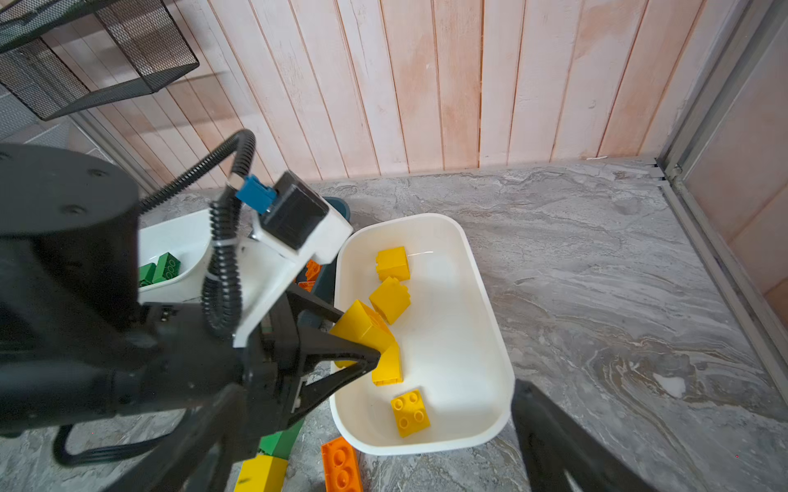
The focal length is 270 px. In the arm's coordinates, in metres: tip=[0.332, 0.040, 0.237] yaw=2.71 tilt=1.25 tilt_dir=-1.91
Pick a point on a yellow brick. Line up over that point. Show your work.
Yellow brick: at (392, 258)
Spot straight below the gripper: (437, 476)
Offset right in the picture ≈ -0.021 m
Offset up in the picture ≈ 0.218 m
Picture right, in the arm's axes = (cos(yaw), sin(yaw)) = (cos(2.71), sin(2.71)) = (-0.908, 0.418)
Picture up, in the arm's axes = (-sin(yaw), cos(yaw)) = (-0.418, -0.908)
Move = offset right × picture right + offset up × picture up = -0.021 × (-0.908, 0.418) + 0.218 × (-0.418, -0.908) = (-0.072, -0.207) m
Target = tip + move = (0.332, 0.040) + (-0.072, -0.207) = (0.260, -0.167) m
Length of the move = √((-0.072)² + (-0.207)²) = 0.219 m
Lined up before the move (within 0.02 m)? 0.219 ≥ 0.02, so no
